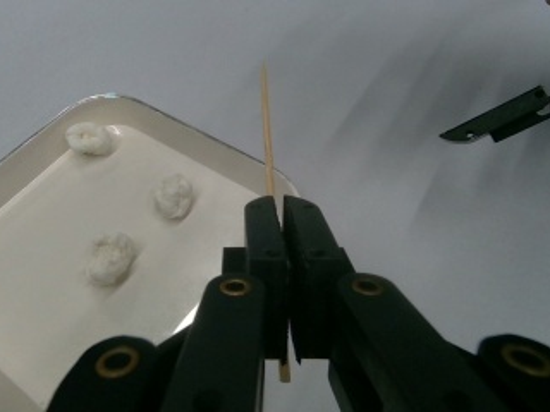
The white puffy ball located at [174, 191] is how far from the camera? Measure in inches. A rough figure will do.
~7 in.

How much distance lies between the thin wooden stick located at [265, 88] and the white puffy ball located at [174, 191], point to point? Measure in inches. A rough figure will do.
~4 in.

Is the white puffy ball located at [174, 191] small enough across to fit a 1.4 in opening? (yes/no)
Yes.

